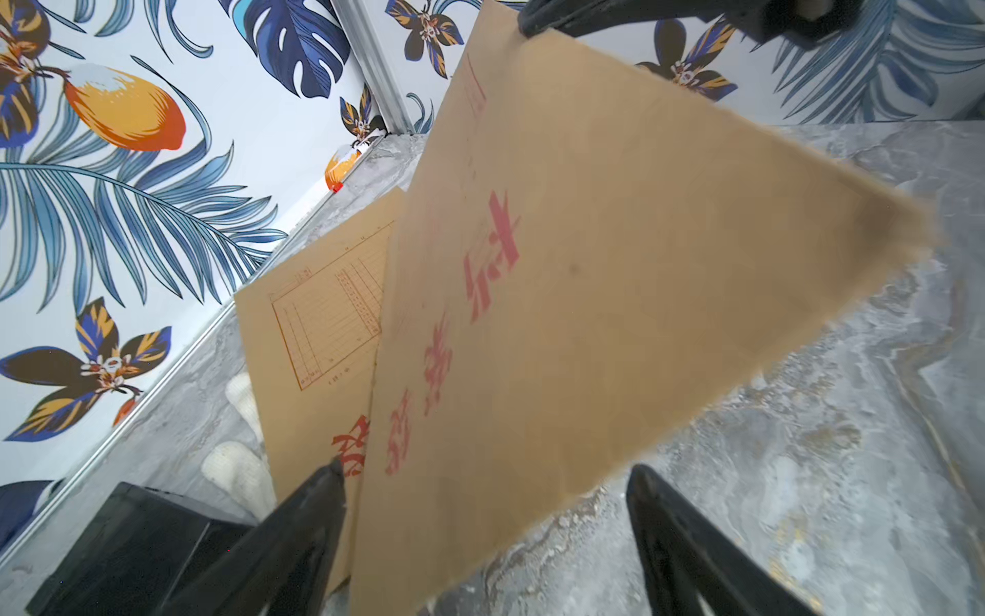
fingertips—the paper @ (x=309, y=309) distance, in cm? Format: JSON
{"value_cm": 31.6}
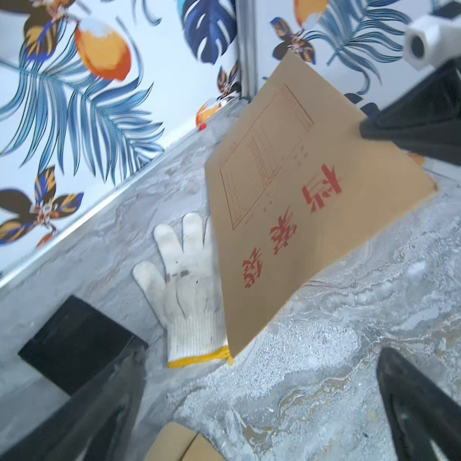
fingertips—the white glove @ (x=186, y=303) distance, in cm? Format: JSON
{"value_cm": 26.2}
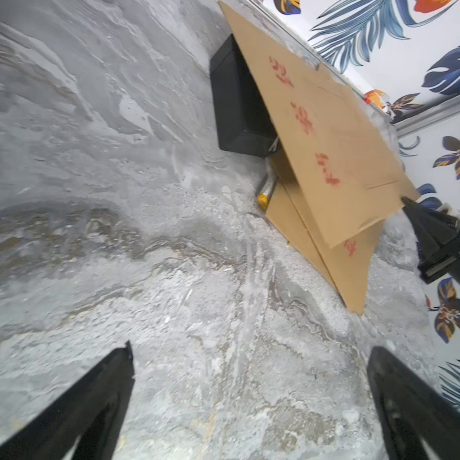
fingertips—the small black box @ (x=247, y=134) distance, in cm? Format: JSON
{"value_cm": 20.9}
